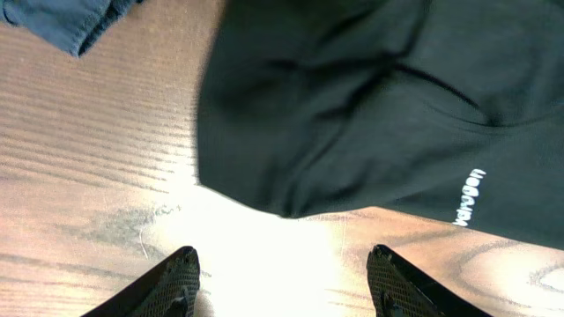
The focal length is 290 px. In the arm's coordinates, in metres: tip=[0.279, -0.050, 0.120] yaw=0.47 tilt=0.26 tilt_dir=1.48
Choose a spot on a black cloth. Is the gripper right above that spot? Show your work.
Black cloth: at (382, 102)
Going straight down, the gripper lands at: (258, 163)
Gap right in the image ≈ 0.093 m
Gap up in the image ≈ 0.047 m
Image right, in the arm's axes = (cos(yaw), sin(yaw)) = (cos(0.47), sin(0.47)) = (0.892, 0.453)
Image up, in the arm's axes = (-sin(yaw), cos(yaw)) = (-0.453, 0.892)
Move = gap right · image right + gap up · image up = 0.093 · (0.892, 0.453) + 0.047 · (-0.453, 0.892) = (0.062, 0.084) m
Goal = tip + move = (0.279, -0.050) + (0.062, 0.084) = (0.341, 0.034) m
Length of the move = √(0.062² + 0.084²) = 0.104 m
Lined up (within 0.02 m)? 0.104 ≥ 0.02, so no
